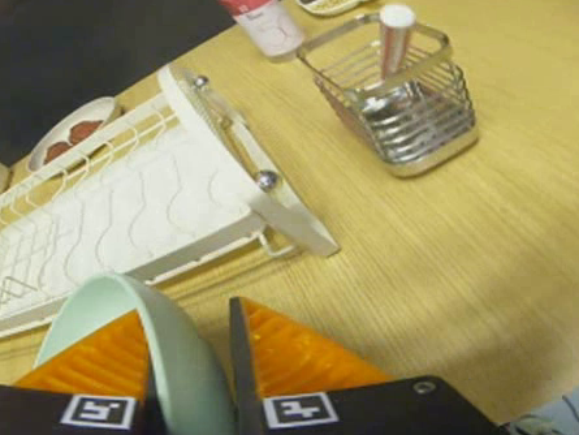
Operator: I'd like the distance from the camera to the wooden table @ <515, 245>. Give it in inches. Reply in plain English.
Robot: Measured from the camera, the wooden table @ <515, 245> is 8 inches away.
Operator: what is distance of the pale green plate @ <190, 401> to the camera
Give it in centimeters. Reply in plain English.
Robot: The distance from the camera to the pale green plate @ <190, 401> is 10 centimeters.
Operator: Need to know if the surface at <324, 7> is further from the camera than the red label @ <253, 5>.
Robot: yes
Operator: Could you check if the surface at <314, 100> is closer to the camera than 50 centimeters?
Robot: yes
